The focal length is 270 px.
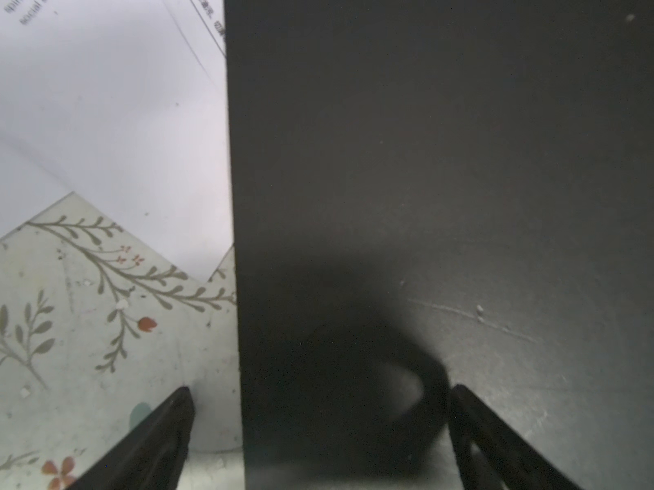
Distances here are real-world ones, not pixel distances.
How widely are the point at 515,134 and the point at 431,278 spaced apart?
0.06 meters

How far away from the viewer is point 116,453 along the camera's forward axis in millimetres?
65

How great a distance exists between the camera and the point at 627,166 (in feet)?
0.34

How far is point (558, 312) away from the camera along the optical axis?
100 mm

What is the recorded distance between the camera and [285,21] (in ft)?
0.32

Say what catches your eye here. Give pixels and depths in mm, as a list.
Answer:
- folder (480, 170): 100 mm

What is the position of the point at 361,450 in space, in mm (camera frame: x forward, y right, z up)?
(96, 12, -67)

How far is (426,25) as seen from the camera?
100mm

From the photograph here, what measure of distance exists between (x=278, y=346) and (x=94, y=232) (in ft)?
0.25

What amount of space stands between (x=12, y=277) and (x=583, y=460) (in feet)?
0.69

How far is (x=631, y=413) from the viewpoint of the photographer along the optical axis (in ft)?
0.33

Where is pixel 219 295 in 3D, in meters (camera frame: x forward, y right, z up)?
(0.097, -0.038, -0.017)

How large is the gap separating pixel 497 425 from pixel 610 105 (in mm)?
112

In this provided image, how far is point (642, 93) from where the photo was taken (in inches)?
4.05

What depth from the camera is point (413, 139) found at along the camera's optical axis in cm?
9.9
